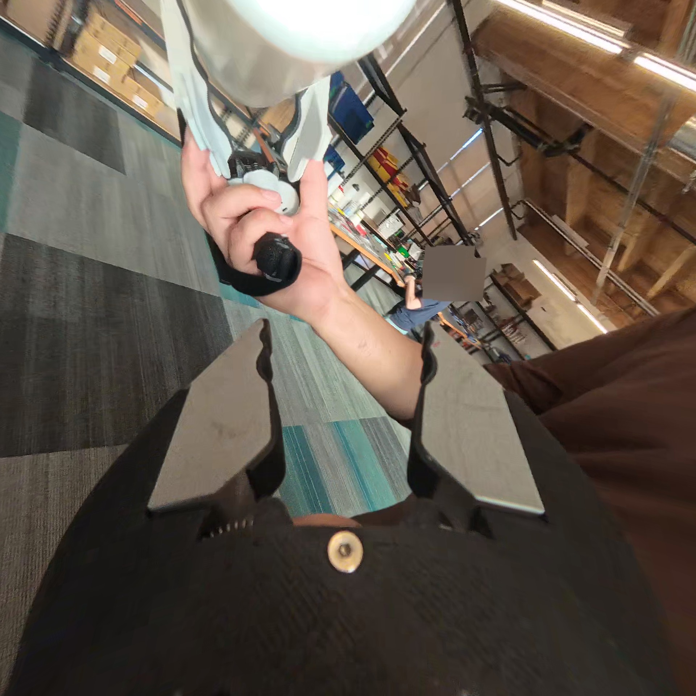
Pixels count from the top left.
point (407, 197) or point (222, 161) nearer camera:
Point (222, 161).
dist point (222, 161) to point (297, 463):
153 cm.
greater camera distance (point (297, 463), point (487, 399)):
Point (297, 463).
